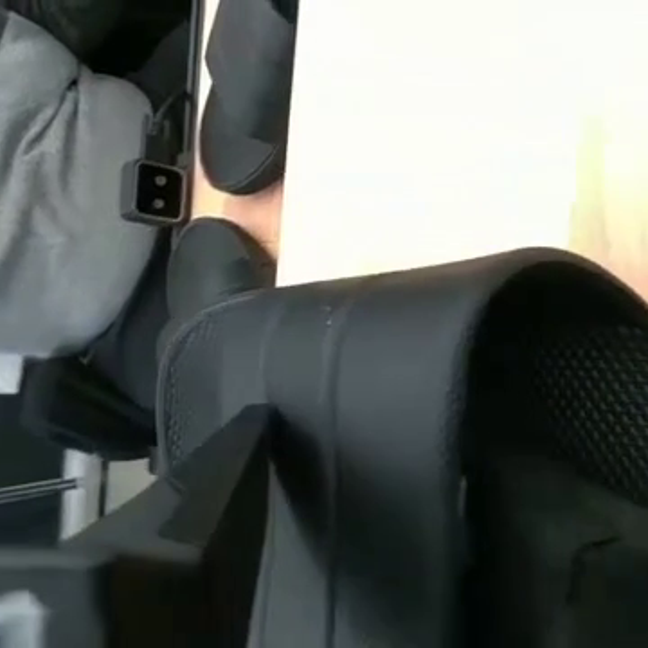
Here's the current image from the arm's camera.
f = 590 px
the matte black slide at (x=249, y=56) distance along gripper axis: 26.5 cm.
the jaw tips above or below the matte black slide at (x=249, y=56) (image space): Below.
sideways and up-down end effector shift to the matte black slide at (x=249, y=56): 3.6 cm to the left and 8.2 cm up.
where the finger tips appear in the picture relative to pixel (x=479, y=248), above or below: Below.
